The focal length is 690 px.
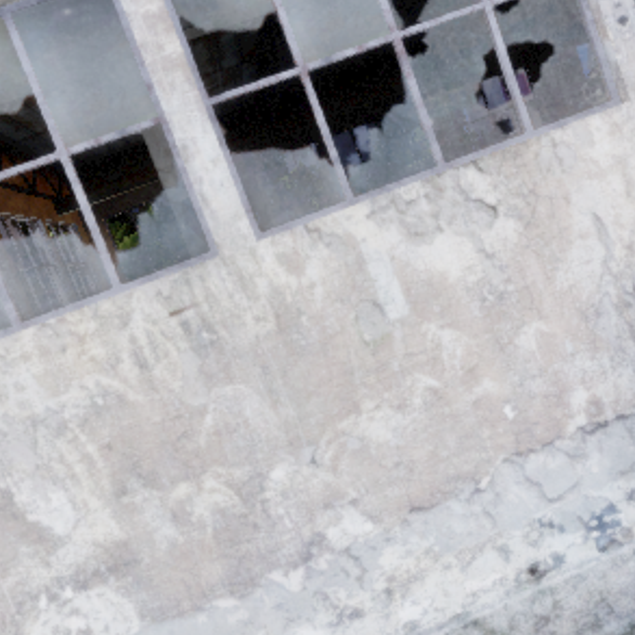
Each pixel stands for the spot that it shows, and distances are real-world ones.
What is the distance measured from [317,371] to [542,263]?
7.69 feet

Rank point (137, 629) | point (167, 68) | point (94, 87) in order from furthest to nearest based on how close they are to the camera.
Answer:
point (94, 87) > point (137, 629) > point (167, 68)

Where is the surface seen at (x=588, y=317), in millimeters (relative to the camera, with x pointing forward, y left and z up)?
(6562, -2583, 10)

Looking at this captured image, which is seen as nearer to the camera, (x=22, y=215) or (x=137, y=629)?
(x=137, y=629)

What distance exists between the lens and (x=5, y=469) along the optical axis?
240 inches

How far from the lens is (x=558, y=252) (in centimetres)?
647

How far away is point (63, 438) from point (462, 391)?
142 inches

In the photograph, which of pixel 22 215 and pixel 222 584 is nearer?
pixel 222 584

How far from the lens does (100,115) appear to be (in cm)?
1851

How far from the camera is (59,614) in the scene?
20.6ft

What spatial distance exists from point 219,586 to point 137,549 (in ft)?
2.68

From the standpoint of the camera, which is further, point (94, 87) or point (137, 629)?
point (94, 87)

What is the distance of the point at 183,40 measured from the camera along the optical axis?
605 centimetres

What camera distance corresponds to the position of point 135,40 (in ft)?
19.7

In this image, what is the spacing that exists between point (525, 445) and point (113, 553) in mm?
3895

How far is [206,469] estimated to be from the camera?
248 inches

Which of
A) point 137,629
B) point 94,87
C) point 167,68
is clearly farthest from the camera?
point 94,87

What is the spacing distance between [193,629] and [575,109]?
23.9 m

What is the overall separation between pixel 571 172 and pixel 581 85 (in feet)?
69.8

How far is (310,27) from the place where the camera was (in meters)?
17.5

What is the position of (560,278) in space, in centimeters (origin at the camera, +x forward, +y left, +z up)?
(649, -230, 38)

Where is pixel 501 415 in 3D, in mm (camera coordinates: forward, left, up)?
(6559, -1744, -908)

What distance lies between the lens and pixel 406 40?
2281 cm
